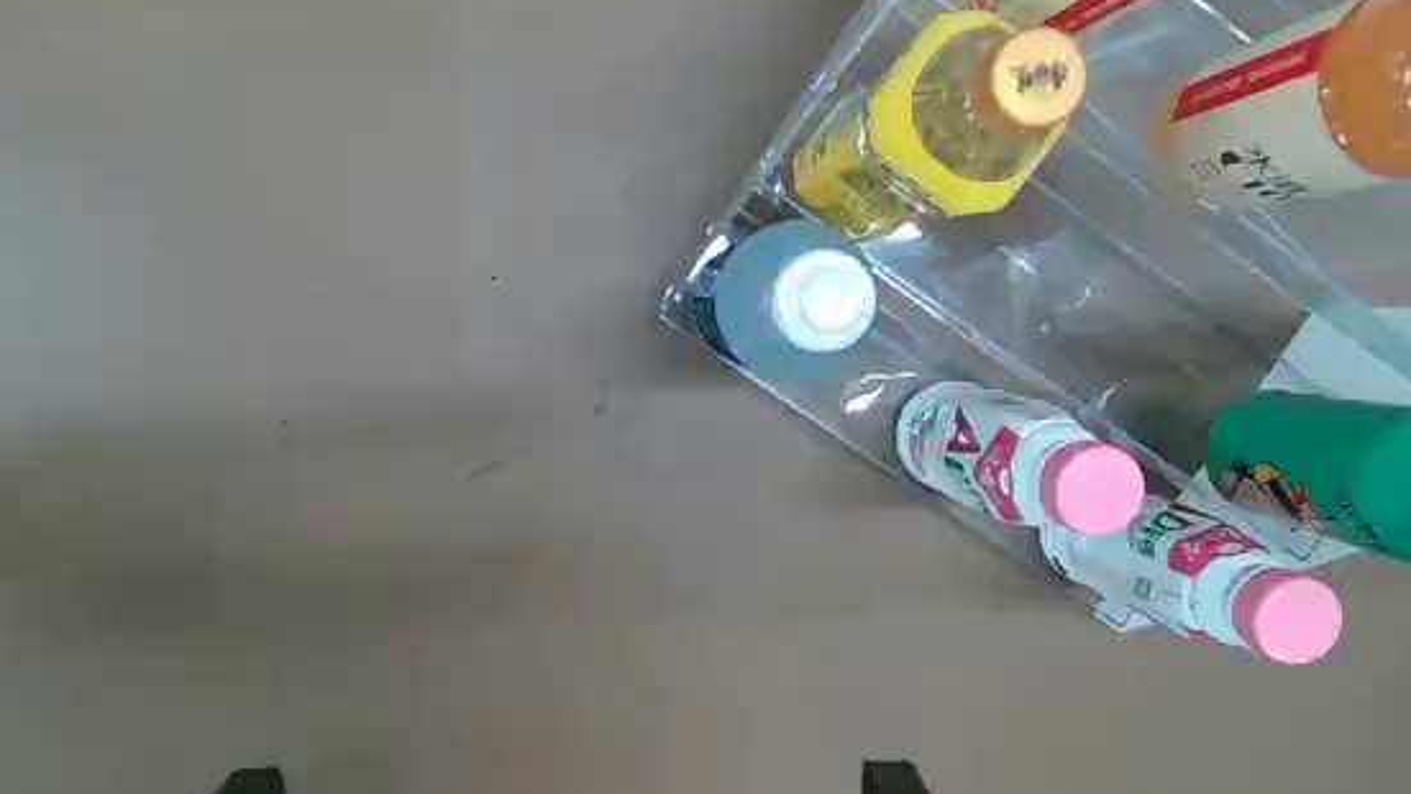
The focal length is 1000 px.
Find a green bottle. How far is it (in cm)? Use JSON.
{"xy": [1361, 472], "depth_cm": 41.3}
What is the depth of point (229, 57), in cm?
57.2
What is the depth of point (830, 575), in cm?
62.2
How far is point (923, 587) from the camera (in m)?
0.625
